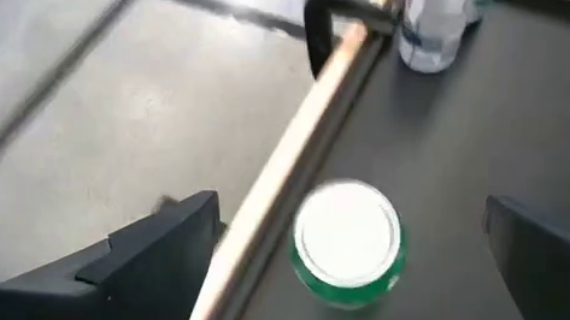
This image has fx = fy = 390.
**Question:** Where along the depth axis is the green soda can at (347, 243), counting from the camera?
**Answer:** 19.8 cm

**Question:** Gripper aimed at the green soda can at (347, 243), within 3 cm?
**Answer:** no

